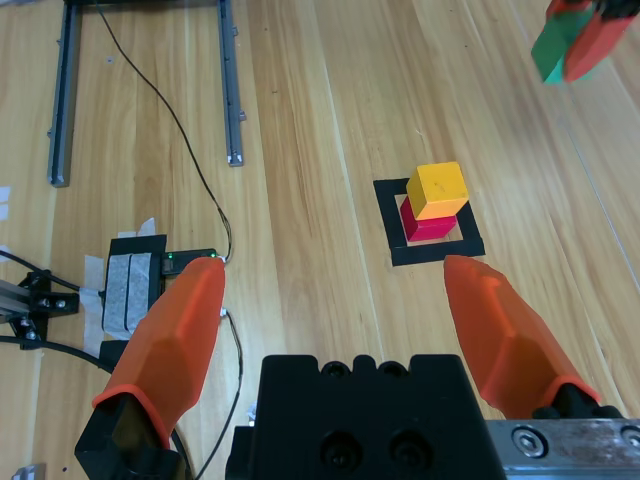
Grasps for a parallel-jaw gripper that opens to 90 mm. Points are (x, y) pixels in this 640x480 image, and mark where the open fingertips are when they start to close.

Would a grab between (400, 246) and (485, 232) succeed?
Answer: No

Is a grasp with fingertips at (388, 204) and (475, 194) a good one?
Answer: Yes

